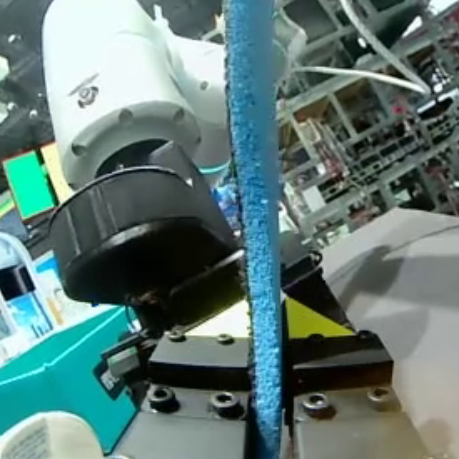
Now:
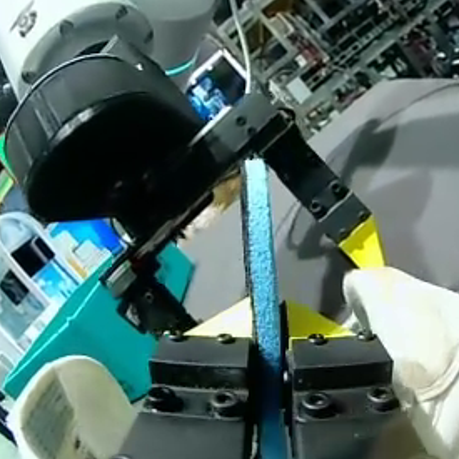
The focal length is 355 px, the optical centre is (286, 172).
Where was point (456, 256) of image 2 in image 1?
[441, 394]
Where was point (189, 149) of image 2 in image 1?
[219, 270]
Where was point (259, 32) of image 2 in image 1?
[286, 133]
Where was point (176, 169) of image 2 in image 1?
[203, 282]
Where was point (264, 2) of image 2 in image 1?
[297, 105]
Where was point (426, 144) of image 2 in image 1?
[430, 281]
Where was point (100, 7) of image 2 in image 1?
[161, 105]
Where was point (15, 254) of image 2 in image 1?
out of view
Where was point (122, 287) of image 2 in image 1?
[123, 369]
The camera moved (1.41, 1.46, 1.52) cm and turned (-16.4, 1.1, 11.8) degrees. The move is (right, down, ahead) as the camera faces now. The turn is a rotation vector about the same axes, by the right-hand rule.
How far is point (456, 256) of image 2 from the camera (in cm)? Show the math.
In image 1: (441, 394)
Lens distortion: too large to triangulate
Depth by eye: about 24.0 cm
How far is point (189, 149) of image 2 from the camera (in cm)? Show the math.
In image 1: (219, 270)
Lens distortion: small
Without the rotation = (219, 270) rotated by (16.4, -1.1, -11.8) degrees = (225, 179)
Parallax in x = 225 - 189 = 36 px
Pixels from centre = 225 - 286 = -61 px
Depth = (focal length * move right - pixels from centre * move ahead) / parallax = (355 * 1.41 - (-61) * 1.52) / 36 = (500.55 - (-92.72)) / 36 = 593.27 / 36 = 16.5 cm
